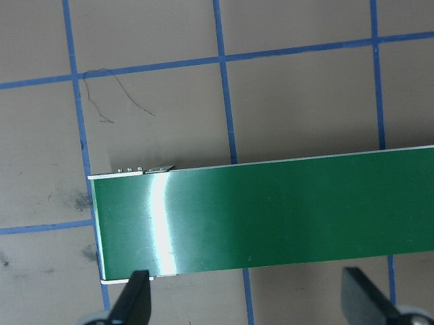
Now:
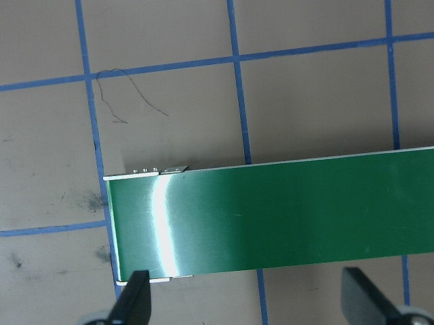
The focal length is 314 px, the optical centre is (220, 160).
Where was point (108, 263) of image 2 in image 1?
[94, 261]
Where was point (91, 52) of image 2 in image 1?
[78, 52]
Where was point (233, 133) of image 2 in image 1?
[219, 132]
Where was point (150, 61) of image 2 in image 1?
[136, 61]
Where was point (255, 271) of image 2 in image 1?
[240, 270]
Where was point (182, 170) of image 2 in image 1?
[166, 170]
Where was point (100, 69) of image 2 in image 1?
[86, 69]
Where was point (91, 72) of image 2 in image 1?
[78, 72]
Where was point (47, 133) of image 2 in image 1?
[35, 132]
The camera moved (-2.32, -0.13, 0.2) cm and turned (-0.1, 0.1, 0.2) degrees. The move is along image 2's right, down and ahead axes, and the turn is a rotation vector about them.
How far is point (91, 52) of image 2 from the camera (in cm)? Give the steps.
Match in image 1: (78, 52)
Lens distortion: small
With the camera's turn undone = (78, 52) rotated by (0.1, -0.1, -0.2) degrees = (77, 52)
Parallax in x = 77 - 91 = -14 px
Pixels from centre = 77 - 220 = -143 px
Depth = (focal length * move right - pixels from centre * move ahead) / parallax = (314 * (-2.32) - (-143) * 0.2) / (-14) = (-728.48 - (-28.6)) / (-14) = -699.88 / (-14) = 50.0 cm
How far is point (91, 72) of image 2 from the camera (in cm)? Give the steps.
Match in image 1: (78, 72)
Lens distortion: small
With the camera's turn undone = (78, 72) rotated by (0.1, -0.1, -0.2) degrees = (77, 72)
Parallax in x = 77 - 91 = -14 px
Pixels from centre = 77 - 220 = -143 px
Depth = (focal length * move right - pixels from centre * move ahead) / parallax = (314 * (-2.32) - (-143) * 0.2) / (-14) = (-728.48 - (-28.6)) / (-14) = -699.88 / (-14) = 50.0 cm
